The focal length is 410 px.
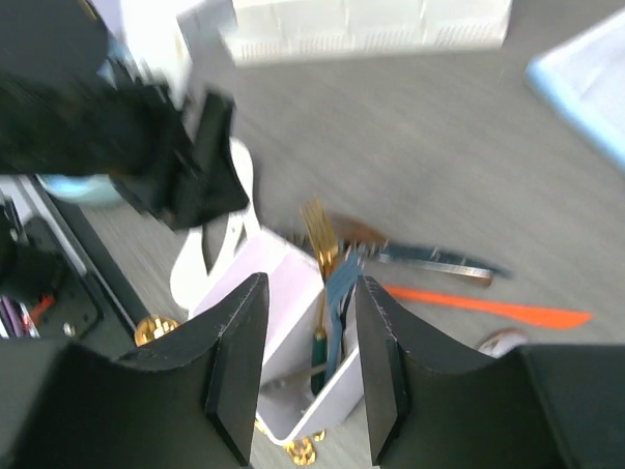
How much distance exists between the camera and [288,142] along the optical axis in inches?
18.07

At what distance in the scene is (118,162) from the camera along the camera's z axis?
24.2 cm

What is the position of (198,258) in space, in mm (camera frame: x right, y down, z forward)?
(-119, 25, 425)

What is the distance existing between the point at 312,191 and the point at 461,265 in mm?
168

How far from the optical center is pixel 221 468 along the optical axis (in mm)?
84

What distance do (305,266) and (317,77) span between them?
0.273 metres

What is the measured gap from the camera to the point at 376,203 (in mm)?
399

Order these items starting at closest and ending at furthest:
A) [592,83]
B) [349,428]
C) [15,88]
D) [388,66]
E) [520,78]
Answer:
1. [15,88]
2. [349,428]
3. [592,83]
4. [520,78]
5. [388,66]

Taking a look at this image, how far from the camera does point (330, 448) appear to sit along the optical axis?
0.331 m

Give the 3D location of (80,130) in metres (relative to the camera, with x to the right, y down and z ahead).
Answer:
(-0.124, -0.055, 0.216)

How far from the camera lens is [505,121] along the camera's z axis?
391 mm

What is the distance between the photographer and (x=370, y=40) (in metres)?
0.457

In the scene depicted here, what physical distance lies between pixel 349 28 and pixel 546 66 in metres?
0.206

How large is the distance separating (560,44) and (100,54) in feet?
1.396

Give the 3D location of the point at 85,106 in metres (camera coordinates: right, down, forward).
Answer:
(-0.103, -0.058, 0.184)

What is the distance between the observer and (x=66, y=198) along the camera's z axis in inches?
18.66

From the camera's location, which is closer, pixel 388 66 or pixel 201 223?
pixel 201 223

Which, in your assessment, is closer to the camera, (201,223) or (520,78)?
(201,223)

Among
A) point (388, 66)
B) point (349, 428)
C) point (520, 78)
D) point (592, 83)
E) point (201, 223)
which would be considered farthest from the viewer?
point (388, 66)

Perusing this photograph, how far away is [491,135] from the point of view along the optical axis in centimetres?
39.1

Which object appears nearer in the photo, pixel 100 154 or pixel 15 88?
pixel 15 88

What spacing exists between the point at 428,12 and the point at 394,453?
43.7 cm

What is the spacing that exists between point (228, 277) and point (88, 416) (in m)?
0.309
